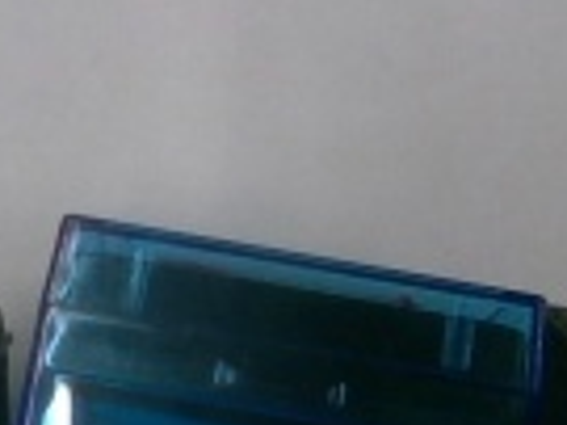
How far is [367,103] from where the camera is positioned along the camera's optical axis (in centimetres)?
13.0

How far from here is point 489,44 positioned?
5.38 inches

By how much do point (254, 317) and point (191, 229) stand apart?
1.07 inches

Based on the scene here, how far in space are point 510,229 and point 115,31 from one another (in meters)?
0.06

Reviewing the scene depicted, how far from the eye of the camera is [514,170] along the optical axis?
129 mm

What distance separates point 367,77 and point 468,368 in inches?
2.05

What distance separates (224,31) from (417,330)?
2.20 inches

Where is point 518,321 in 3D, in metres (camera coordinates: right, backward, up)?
(0.022, -0.087, -0.010)

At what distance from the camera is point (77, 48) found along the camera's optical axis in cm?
12.8

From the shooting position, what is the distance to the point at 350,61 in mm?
133

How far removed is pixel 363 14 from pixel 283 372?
0.06 metres

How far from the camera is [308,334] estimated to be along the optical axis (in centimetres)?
9.6

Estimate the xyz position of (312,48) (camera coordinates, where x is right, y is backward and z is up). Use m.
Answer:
(0.004, -0.133, 0.023)

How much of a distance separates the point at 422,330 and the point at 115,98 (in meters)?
0.06

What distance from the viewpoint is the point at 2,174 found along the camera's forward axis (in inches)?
4.70

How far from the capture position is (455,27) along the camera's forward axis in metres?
0.14

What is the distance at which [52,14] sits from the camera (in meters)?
0.13

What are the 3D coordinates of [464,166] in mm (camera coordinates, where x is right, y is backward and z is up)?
(24, -128, 6)
